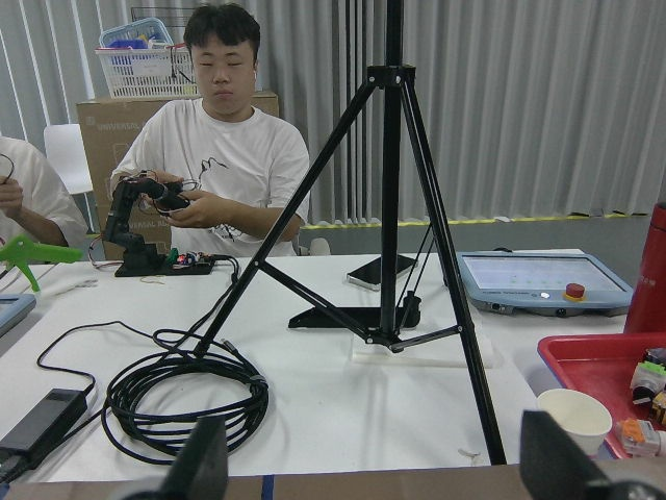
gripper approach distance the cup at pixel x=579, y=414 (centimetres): 33.0
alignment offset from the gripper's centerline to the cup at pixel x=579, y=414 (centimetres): right: 24.2, down: 15.1
